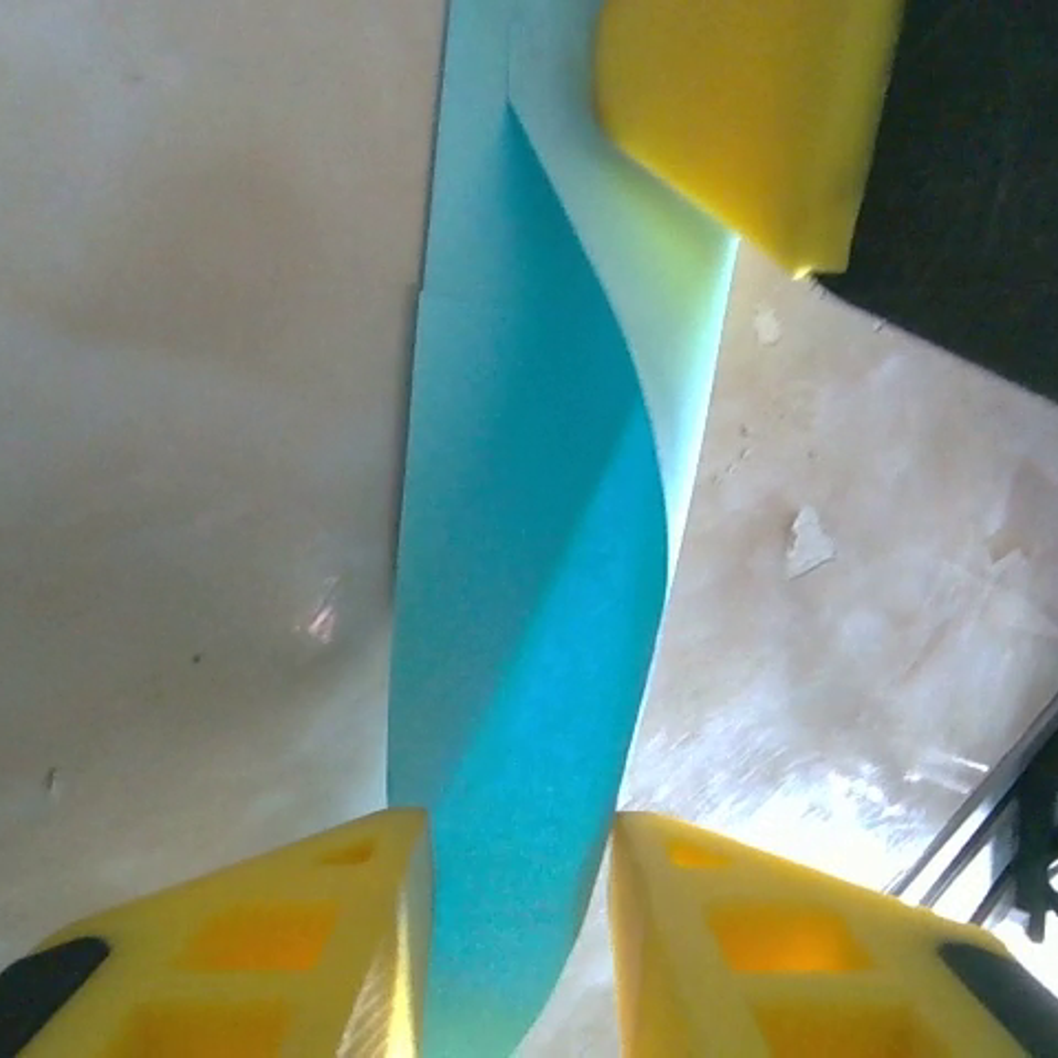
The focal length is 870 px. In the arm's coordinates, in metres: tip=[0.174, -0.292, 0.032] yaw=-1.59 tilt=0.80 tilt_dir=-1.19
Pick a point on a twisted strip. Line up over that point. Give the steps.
Twisted strip: pixel (530, 640)
Going straight down, the gripper lands at: (483, 831)
Error right in the picture ≈ 0.006 m
Error up in the picture ≈ 0.021 m
Picture right, in the arm's axes = (cos(yaw), sin(yaw)) = (cos(-1.59), sin(-1.59)) = (-0.019, -1.000)
Picture up, in the arm's axes = (-sin(yaw), cos(yaw)) = (1.000, -0.019)
Move = error right * picture right + error up * picture up = 0.006 * (-0.019, -1.000) + 0.021 * (1.000, -0.019) = (0.021, -0.006) m
Target = tip + move = (0.174, -0.292) + (0.021, -0.006) = (0.195, -0.298) m
Distance to move = sqrt(0.021^2 + (-0.006)^2) = 0.022 m
Lined up before the move (within 0.02 m)? 0.022 >= 0.02, so no
